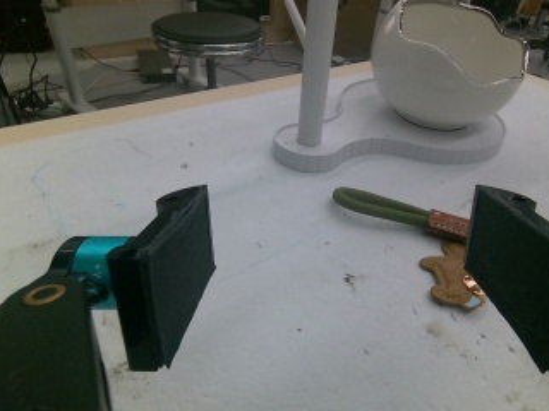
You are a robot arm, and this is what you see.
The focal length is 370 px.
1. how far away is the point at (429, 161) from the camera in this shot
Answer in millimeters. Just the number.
315
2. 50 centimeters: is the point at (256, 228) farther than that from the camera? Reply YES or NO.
NO
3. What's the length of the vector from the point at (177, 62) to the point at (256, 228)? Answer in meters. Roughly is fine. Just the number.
2.07
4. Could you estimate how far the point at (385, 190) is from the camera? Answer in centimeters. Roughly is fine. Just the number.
28
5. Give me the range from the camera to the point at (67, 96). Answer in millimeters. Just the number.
1689
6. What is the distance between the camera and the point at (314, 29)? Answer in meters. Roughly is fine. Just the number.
0.25
